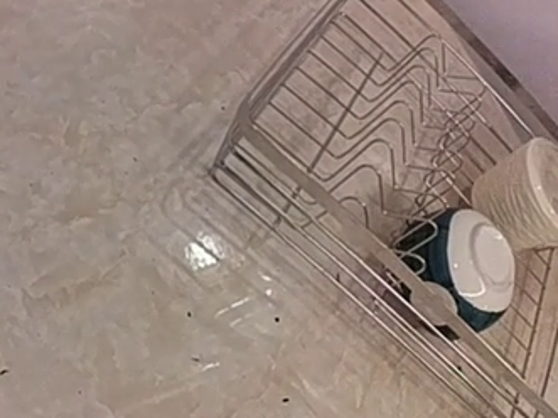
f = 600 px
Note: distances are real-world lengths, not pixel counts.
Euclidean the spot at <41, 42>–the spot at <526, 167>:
0.447 m
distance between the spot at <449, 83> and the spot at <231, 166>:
0.355 m
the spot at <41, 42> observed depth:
0.435 m
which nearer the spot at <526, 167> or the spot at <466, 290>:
the spot at <466, 290>
